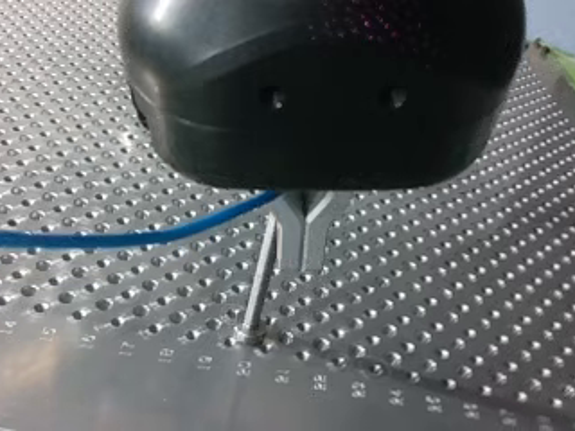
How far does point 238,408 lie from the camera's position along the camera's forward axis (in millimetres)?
258

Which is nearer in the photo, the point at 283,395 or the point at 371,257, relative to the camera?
the point at 283,395

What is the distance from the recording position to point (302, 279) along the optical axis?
34.1 cm

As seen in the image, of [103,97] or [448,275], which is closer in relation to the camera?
[448,275]

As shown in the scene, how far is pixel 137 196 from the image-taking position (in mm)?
367

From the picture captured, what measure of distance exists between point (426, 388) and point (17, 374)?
0.205 metres

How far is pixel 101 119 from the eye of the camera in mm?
433

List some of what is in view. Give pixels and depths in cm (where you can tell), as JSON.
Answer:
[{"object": "blue cable", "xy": [54, 239]}, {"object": "thin post", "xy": [259, 293], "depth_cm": 27.5}]

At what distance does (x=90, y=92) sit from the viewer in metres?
0.462

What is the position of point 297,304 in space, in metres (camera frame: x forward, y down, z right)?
(0.319, 0.052, 0.006)

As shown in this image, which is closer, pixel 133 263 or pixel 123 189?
pixel 133 263

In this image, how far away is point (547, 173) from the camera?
1.671ft

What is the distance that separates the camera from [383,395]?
281 millimetres

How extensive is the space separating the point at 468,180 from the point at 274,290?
229mm

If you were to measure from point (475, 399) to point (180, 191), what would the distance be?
8.93 inches

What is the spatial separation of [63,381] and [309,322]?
133 mm

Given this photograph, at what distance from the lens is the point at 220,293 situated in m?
0.314

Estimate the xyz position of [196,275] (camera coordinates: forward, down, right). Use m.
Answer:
(0.320, 0.036, -0.054)
